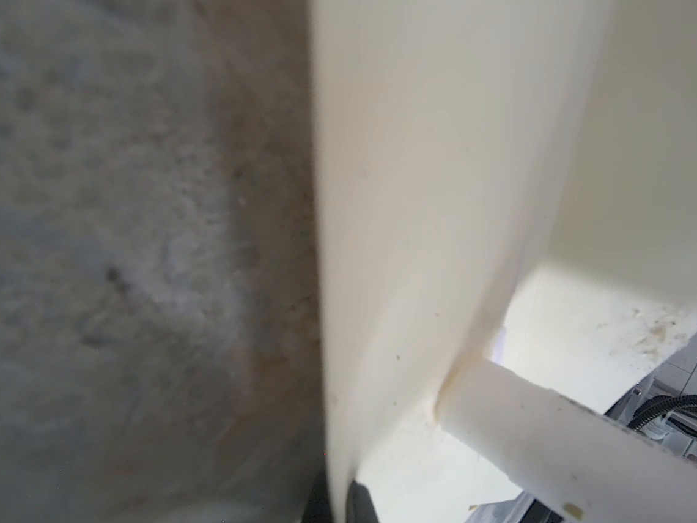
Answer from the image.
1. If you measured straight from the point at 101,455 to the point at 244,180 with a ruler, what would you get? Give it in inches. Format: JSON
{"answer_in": 1.6}
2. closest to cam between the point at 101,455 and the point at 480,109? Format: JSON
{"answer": "point at 101,455"}
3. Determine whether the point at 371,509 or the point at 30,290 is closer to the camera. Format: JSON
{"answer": "point at 30,290"}
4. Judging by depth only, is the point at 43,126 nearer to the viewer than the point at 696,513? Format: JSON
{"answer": true}
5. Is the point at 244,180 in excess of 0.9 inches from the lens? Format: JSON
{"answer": true}
